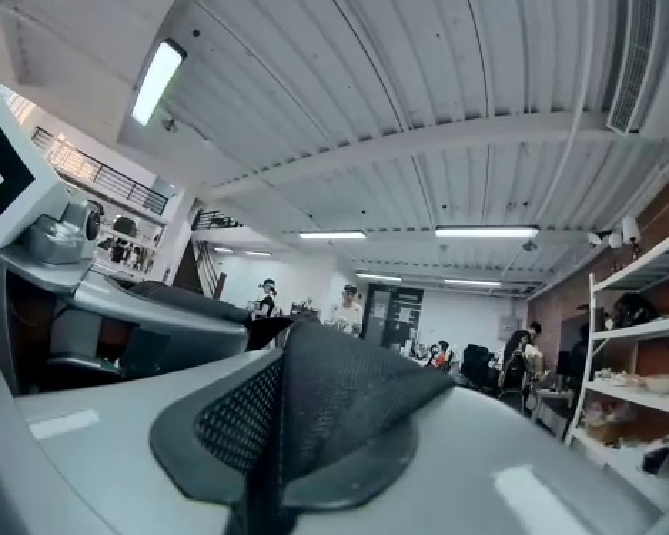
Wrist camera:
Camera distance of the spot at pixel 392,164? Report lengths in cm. 225.5 centimetres
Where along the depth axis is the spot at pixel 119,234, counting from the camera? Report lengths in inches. 76.7 inches
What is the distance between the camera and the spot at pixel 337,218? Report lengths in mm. 3910 millimetres
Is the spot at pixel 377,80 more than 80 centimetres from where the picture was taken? yes
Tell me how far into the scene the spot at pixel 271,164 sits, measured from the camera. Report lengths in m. 2.637 metres
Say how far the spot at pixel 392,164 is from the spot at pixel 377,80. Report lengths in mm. 1019 millimetres
